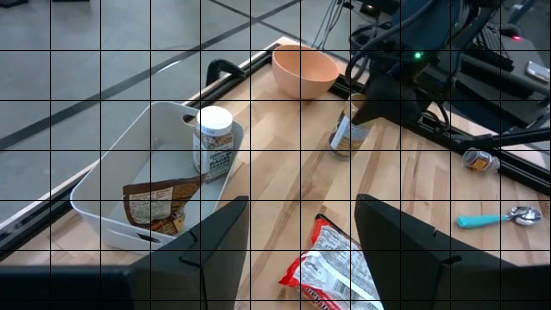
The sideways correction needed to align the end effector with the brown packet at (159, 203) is 0.131 metres to the left.
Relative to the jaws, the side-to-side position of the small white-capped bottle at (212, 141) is 0.095 metres to the left.
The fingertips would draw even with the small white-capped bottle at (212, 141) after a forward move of 0.243 metres.
